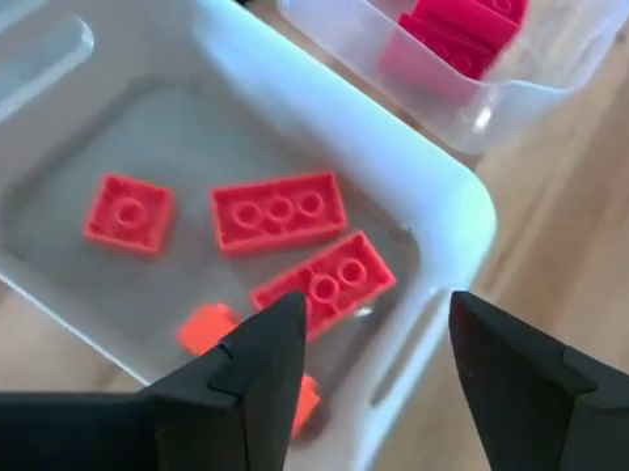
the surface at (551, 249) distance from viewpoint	256 mm
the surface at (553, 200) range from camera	268 mm
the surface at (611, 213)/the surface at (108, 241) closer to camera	the surface at (108, 241)
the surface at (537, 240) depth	257 mm
